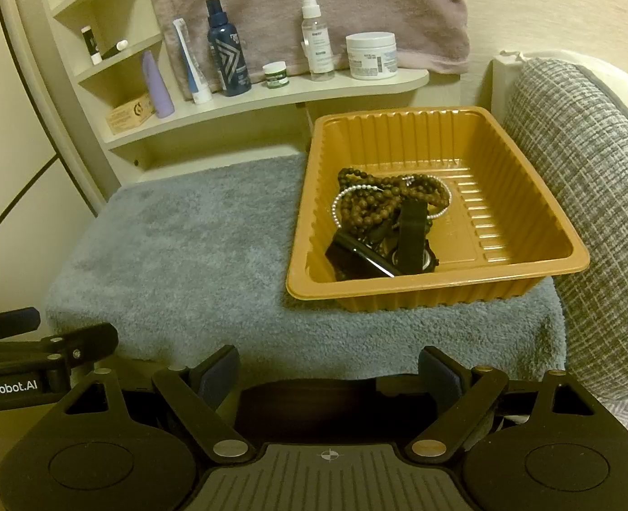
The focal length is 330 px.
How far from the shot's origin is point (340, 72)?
41.8cm

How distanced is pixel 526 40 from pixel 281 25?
0.37m

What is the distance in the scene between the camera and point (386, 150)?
38.7 cm

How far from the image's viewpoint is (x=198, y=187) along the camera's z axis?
1.472 ft

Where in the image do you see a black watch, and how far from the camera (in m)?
(409, 241), 0.255 m

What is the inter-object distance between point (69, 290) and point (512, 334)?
49.9cm

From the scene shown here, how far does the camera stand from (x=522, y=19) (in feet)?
1.13

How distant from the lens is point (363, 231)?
26.6cm

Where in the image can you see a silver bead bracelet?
(335, 205)

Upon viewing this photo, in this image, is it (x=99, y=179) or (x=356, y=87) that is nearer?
(x=356, y=87)

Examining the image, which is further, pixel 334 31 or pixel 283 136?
pixel 283 136

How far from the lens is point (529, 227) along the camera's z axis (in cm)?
24.5

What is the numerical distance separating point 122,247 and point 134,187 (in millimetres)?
167

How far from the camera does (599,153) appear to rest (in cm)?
20.4

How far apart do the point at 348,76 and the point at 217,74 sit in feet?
0.63

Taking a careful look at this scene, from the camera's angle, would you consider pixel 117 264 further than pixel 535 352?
Yes

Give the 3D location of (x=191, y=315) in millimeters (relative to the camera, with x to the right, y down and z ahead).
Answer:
(-112, 54, 292)

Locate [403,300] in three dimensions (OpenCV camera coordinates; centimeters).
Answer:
(6.5, 3.3, 23.8)

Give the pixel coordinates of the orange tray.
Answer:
(438,273)

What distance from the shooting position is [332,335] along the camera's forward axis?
0.25m
